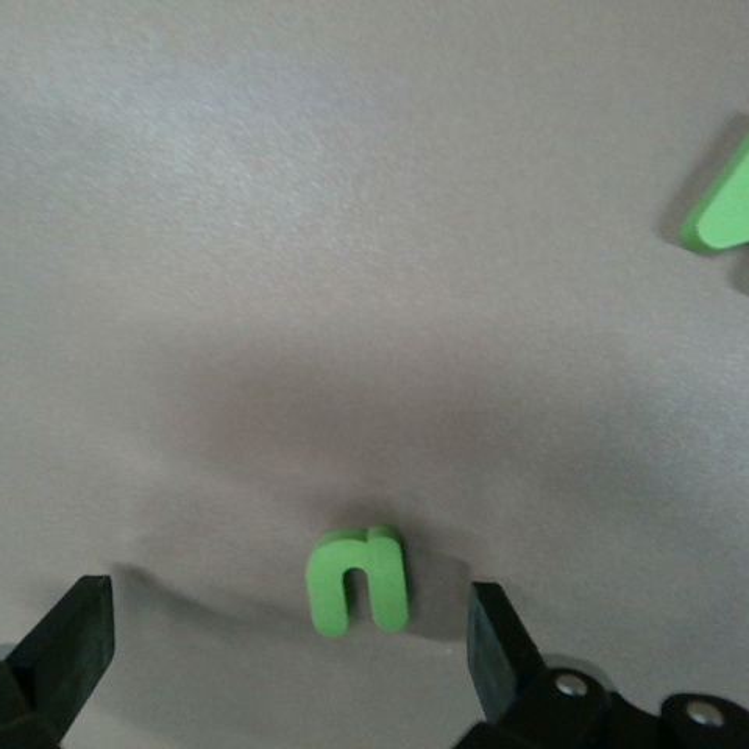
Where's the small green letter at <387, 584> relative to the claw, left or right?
right
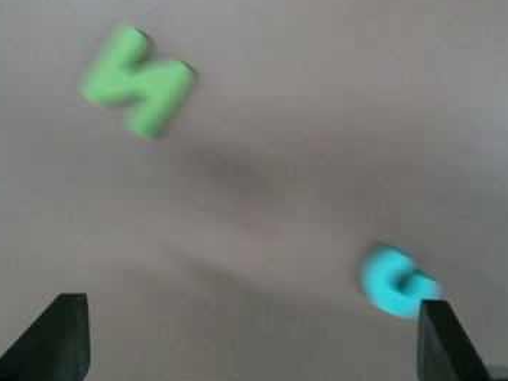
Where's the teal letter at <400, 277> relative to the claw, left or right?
right
